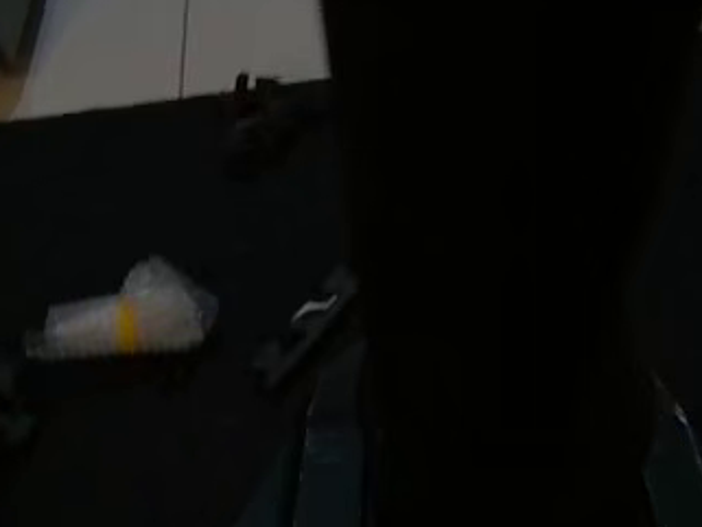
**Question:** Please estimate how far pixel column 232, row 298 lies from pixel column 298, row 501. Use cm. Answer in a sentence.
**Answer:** distance from pixel column 232, row 298 to pixel column 298, row 501 is roughly 74.7 centimeters

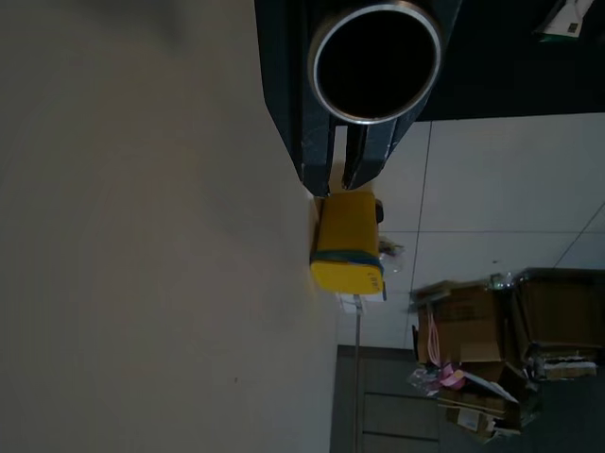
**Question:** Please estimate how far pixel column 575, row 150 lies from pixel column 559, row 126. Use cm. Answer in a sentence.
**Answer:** distance from pixel column 575, row 150 to pixel column 559, row 126 is roughly 9.6 centimeters

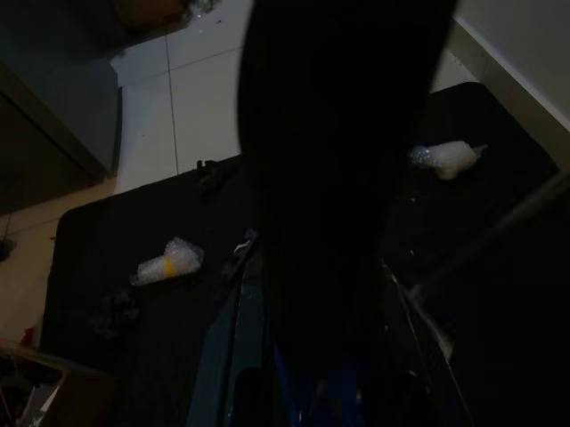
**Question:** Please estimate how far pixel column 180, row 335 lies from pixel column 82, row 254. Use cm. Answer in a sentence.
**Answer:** distance from pixel column 180, row 335 to pixel column 82, row 254 is roughly 37.4 centimeters

